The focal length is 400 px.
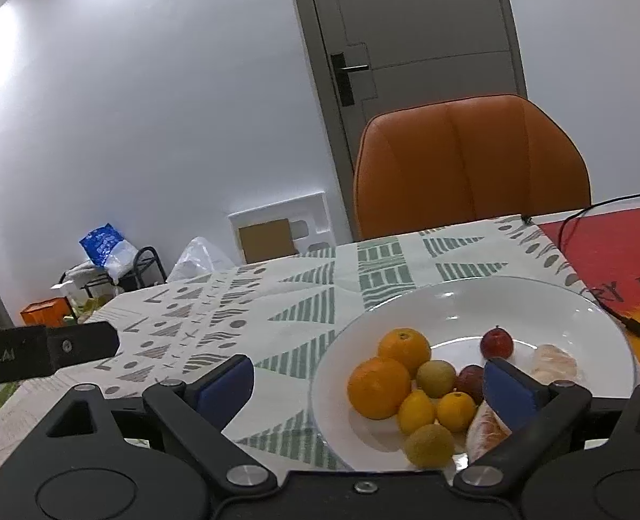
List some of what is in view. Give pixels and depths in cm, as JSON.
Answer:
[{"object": "patterned tabletop", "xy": [301, 308], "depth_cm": 42.5}, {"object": "white plate", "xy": [542, 302], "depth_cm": 26.9}]

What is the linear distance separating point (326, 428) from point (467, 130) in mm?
707

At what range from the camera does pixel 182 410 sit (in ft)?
0.256

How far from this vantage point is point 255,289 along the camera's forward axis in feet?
1.641

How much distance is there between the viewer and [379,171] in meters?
0.721

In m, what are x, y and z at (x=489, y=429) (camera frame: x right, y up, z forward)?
(0.090, -0.093, 0.190)

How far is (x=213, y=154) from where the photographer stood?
1.756 meters

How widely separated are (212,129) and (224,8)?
0.562 meters

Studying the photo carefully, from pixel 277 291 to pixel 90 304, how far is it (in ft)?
6.620

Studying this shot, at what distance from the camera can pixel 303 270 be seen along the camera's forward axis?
1.720 feet

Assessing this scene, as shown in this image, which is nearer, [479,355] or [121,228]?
[479,355]

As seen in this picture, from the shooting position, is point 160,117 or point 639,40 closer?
point 639,40

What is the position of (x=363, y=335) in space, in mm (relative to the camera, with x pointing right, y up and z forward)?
(33, -57, 300)

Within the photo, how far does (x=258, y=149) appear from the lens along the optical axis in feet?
5.652

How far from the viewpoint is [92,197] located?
1.908m

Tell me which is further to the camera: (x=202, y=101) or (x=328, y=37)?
(x=202, y=101)

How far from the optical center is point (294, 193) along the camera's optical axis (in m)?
1.781

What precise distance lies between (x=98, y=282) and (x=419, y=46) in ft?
6.403
